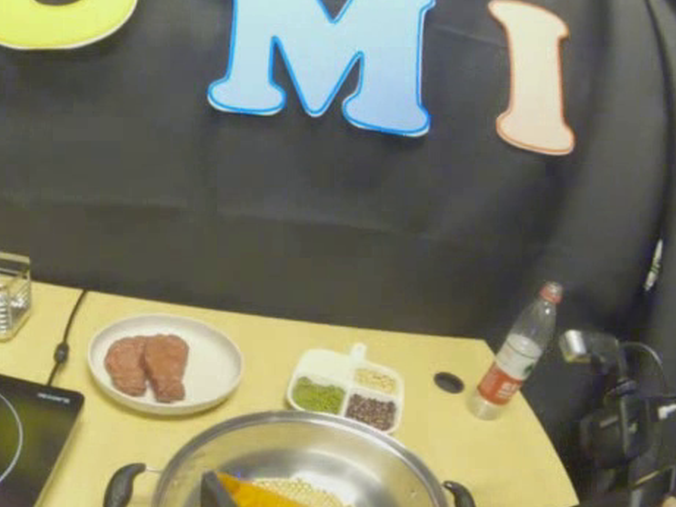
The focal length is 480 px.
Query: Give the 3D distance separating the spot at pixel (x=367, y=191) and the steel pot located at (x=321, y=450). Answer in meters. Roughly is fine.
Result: Approx. 0.49 m.
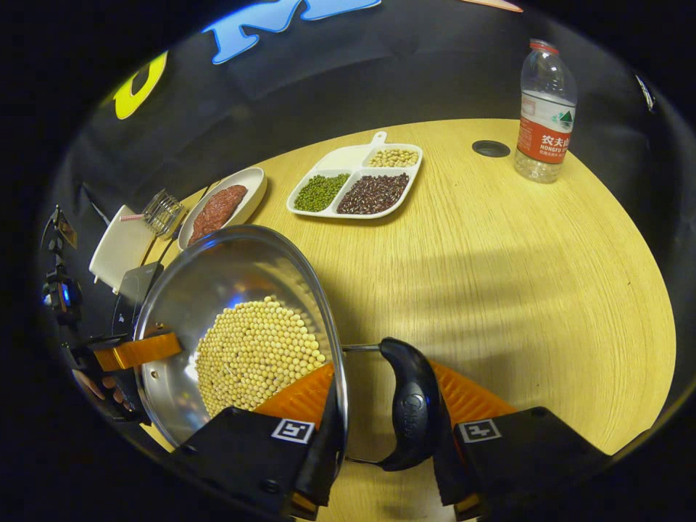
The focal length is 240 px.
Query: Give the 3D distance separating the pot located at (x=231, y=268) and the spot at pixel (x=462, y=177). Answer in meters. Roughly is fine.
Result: Approx. 0.27 m.
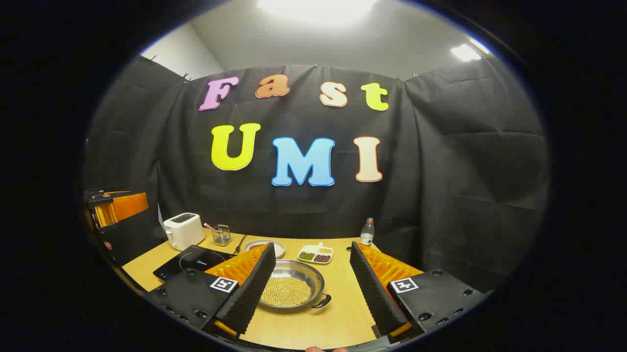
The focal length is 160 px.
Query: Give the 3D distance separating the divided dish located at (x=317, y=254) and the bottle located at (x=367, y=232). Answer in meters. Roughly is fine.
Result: Approx. 0.26 m.
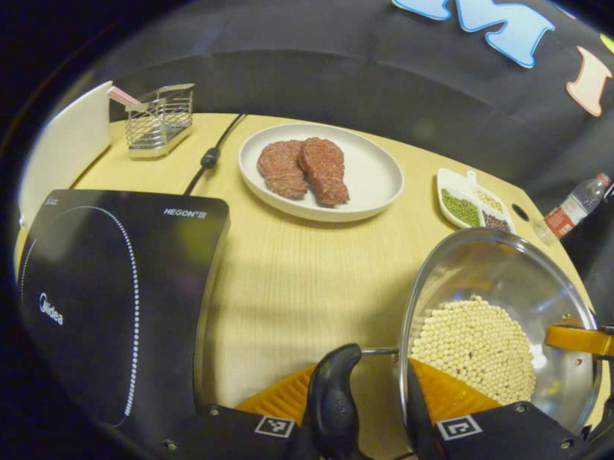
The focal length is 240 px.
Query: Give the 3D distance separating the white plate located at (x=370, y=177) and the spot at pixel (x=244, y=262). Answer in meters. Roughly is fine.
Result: Approx. 0.21 m.
